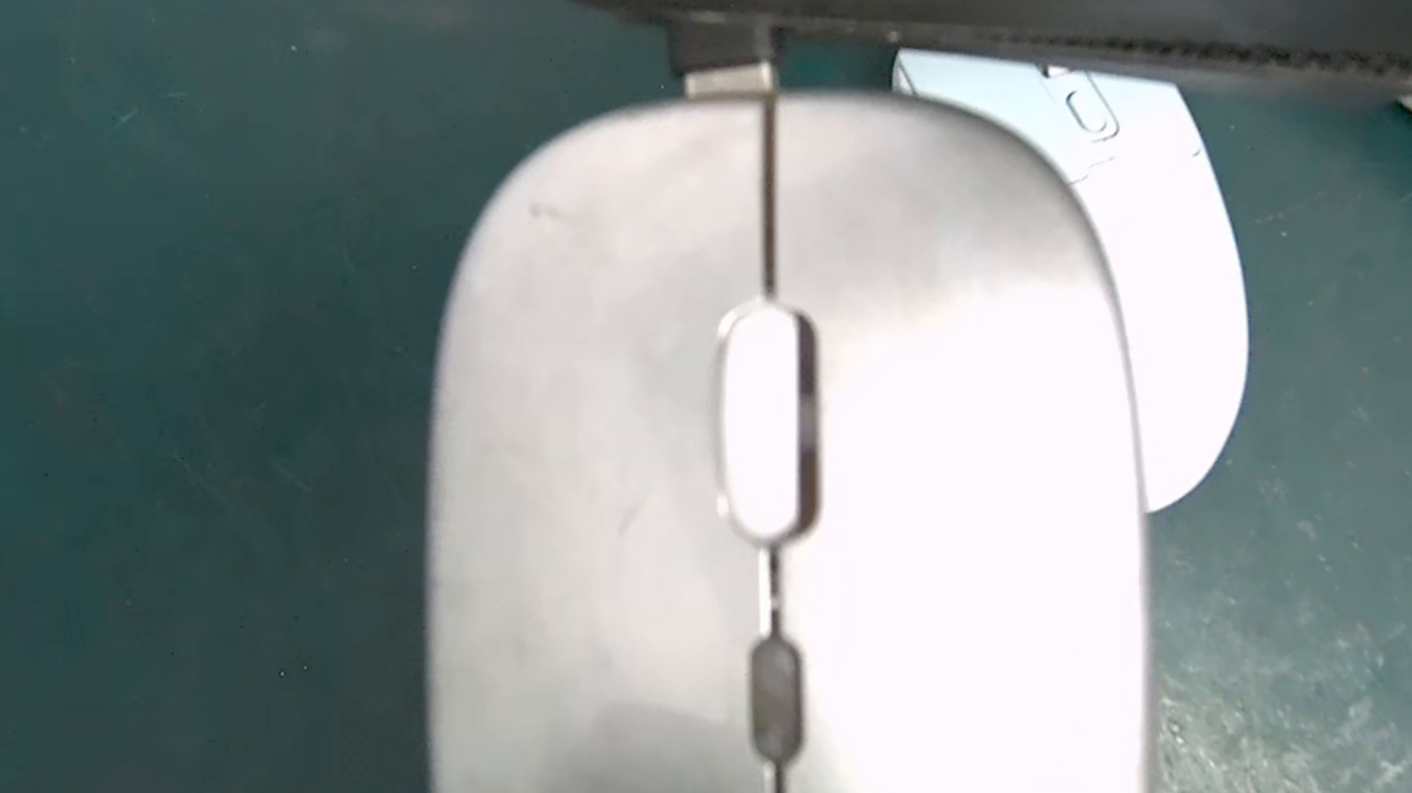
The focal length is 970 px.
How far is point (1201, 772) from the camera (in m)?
0.194
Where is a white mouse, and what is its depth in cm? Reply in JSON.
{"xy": [1188, 378], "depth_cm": 18.5}
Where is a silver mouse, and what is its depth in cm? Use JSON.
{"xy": [794, 677], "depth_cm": 7.3}
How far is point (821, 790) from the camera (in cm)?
7.3
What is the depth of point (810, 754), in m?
0.073
